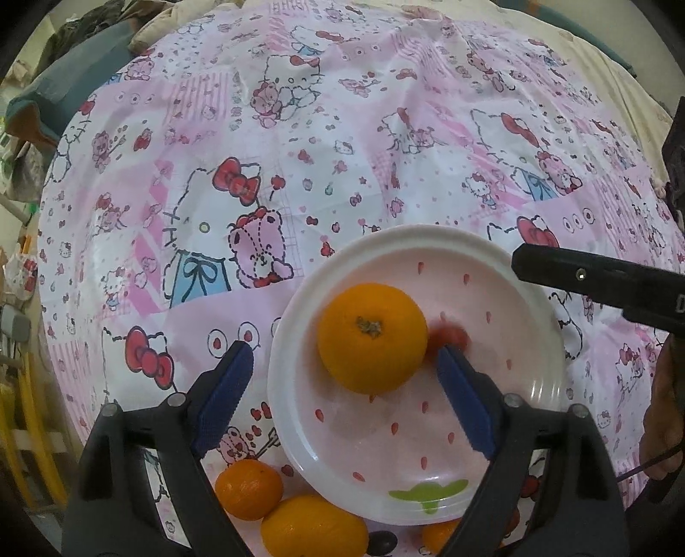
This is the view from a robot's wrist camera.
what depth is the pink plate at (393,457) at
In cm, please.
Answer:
14.0 centimetres.
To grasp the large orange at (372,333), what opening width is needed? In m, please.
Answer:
0.060 metres.
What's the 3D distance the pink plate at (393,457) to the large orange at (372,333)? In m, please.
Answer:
0.094 metres.
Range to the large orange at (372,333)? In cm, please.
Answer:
12.5 centimetres.
